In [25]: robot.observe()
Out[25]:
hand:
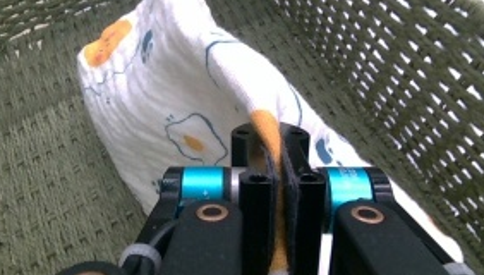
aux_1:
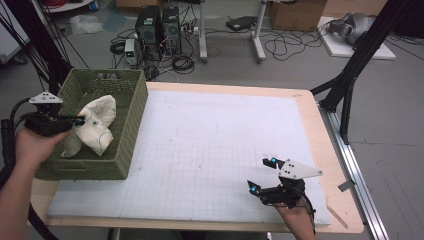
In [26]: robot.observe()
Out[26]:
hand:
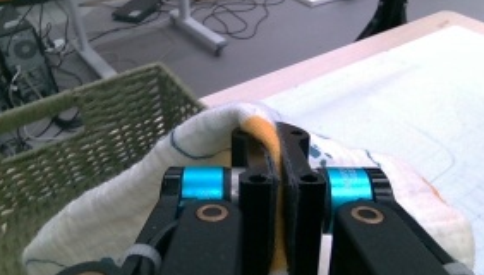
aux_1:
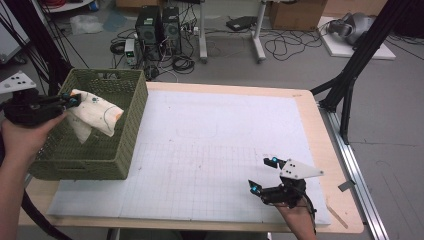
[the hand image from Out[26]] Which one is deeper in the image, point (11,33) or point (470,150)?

It would be point (11,33).

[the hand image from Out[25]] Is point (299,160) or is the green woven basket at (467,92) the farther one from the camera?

The green woven basket at (467,92) lies farther out.

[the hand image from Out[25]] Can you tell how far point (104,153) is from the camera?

That's 25.2cm.

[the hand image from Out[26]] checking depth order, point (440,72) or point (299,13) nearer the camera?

Point (440,72) sits closer.

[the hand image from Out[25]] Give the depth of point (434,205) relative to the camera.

Roughly 22.8cm.

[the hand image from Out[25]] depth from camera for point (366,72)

24.0cm or so.

